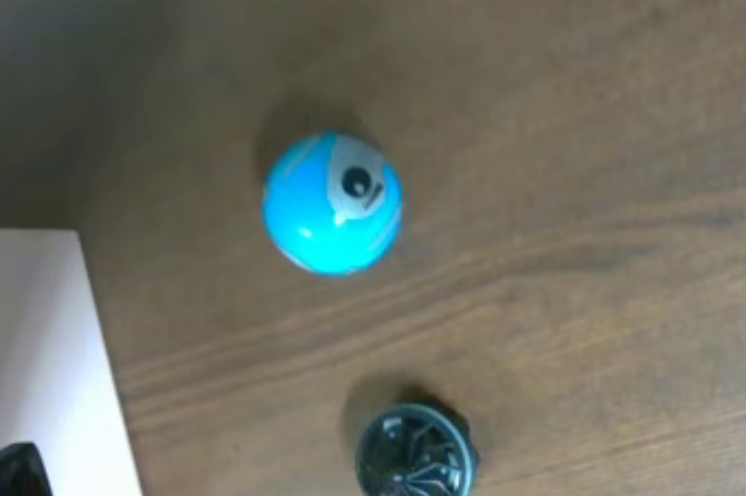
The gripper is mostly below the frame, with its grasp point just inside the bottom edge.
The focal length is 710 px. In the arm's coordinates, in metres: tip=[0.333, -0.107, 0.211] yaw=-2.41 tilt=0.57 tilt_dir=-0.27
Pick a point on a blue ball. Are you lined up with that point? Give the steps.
Blue ball: at (330, 205)
Going straight down, the gripper lands at: (568, 326)
Gap right in the image ≈ -0.087 m
Gap up in the image ≈ 0.050 m
Image right, in the arm's axes = (cos(yaw), sin(yaw)) = (cos(-2.41), sin(-2.41)) = (-0.744, -0.668)
Image up, in the arm's axes = (-sin(yaw), cos(yaw)) = (0.668, -0.744)
Move = gap right · image right + gap up · image up = -0.087 · (-0.744, -0.668) + 0.050 · (0.668, -0.744) = (0.098, 0.021) m
Target = tip + move = (0.333, -0.107) + (0.098, 0.021) = (0.431, -0.086) m
Distance to move = √(0.098² + 0.021²) = 0.100 m
Lined up (within 0.02 m)? 0.100 ≥ 0.02, so no
